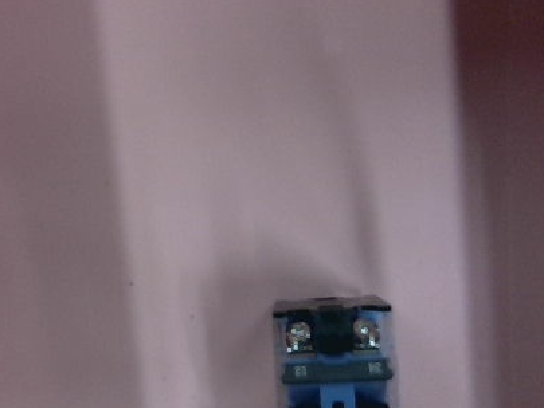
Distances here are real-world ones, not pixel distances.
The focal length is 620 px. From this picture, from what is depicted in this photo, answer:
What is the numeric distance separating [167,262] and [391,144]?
0.07 meters

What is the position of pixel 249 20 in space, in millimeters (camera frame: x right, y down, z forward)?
(-6, -50, 173)

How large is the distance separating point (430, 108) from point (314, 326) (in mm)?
72

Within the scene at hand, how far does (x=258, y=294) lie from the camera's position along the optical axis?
0.596ft

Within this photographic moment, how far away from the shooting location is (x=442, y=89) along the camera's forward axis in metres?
0.18

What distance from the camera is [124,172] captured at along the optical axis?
175mm

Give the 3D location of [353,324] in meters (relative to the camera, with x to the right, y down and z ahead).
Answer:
(0.020, 0.029, 0.154)

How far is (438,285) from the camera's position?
18.6 centimetres

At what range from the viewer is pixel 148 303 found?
0.18m

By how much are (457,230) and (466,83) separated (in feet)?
0.14

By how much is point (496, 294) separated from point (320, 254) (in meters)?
0.05

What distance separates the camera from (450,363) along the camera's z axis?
0.618 ft

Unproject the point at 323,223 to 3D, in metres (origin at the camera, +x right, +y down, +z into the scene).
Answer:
(0.015, 0.006, 0.181)

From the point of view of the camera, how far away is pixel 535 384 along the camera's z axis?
19.1 centimetres

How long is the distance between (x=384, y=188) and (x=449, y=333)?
0.157 feet

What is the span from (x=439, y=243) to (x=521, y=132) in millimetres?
39

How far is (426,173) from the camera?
0.18m

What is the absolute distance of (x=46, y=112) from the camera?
17.1 centimetres
